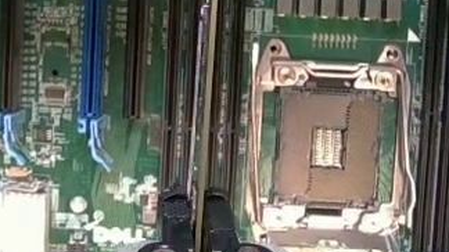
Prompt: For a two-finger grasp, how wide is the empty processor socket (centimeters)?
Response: 5

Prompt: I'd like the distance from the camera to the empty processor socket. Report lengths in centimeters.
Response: 26

